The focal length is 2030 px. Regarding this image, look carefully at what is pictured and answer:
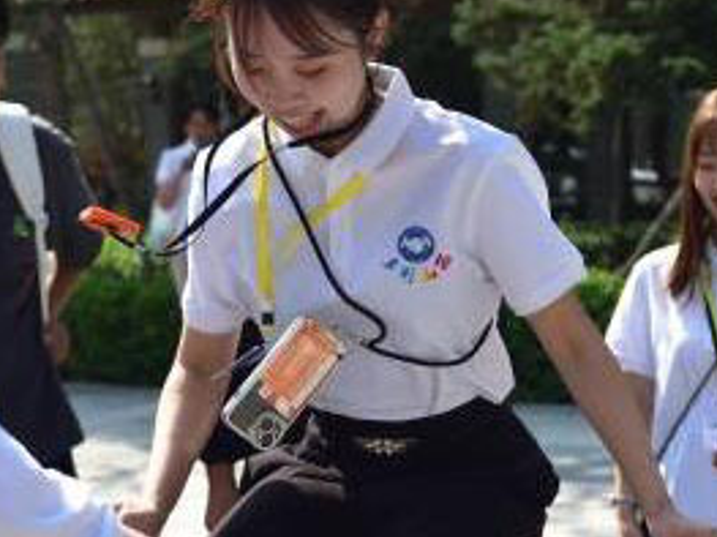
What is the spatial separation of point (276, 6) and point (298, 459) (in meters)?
0.74

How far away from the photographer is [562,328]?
323cm

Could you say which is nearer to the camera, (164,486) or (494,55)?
(164,486)

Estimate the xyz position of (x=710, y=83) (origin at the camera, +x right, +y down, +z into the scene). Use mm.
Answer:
(2816, -1484, 16328)

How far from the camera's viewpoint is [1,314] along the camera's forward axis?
155 inches

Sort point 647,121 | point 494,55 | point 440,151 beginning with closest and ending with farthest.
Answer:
1. point 440,151
2. point 494,55
3. point 647,121

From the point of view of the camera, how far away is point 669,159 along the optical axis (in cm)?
2325

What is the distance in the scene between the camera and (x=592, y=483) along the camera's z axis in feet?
30.0

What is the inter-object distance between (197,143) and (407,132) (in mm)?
13707

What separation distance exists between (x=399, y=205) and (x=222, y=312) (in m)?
0.39

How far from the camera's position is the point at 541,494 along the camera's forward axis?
3288 mm

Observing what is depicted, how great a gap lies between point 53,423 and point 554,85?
13.0 meters

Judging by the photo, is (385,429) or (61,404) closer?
(385,429)

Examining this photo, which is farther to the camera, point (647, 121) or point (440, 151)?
point (647, 121)

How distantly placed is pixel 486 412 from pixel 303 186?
47cm

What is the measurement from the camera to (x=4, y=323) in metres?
3.95

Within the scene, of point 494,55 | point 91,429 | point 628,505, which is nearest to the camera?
point 628,505

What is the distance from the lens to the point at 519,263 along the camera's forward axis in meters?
3.18

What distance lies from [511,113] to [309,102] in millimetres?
21595

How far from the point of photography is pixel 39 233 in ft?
13.3

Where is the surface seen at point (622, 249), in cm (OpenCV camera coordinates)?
(217, -16, 1673)

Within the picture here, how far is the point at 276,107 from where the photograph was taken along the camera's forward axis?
3.12 meters

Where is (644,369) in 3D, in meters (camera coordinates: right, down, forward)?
(0.56, 0.20, 3.95)
